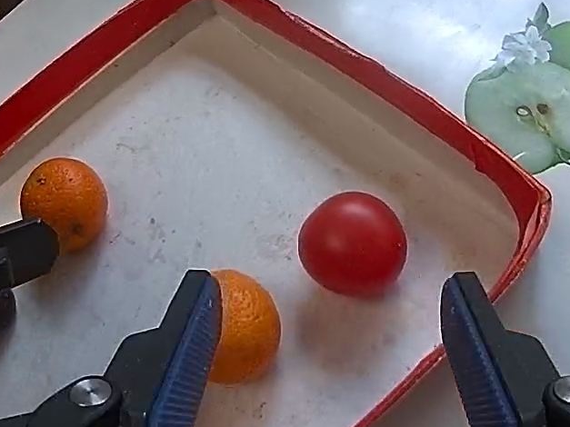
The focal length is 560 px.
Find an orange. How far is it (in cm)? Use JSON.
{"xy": [63, 193], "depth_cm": 19.1}
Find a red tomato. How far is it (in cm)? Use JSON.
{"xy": [350, 238], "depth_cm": 16.0}
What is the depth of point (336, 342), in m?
0.169
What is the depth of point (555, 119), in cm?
20.4
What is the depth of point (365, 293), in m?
0.164
